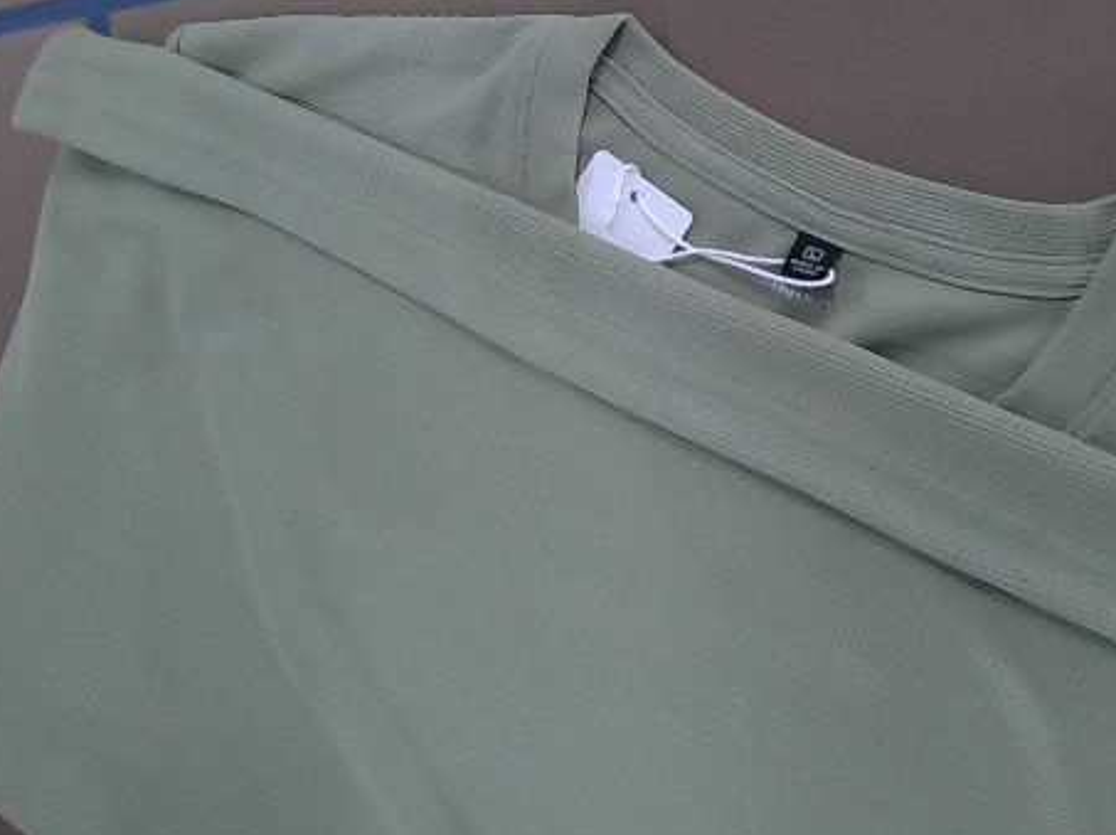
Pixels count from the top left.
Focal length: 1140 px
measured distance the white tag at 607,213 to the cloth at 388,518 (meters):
0.126
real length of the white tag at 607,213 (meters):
0.039
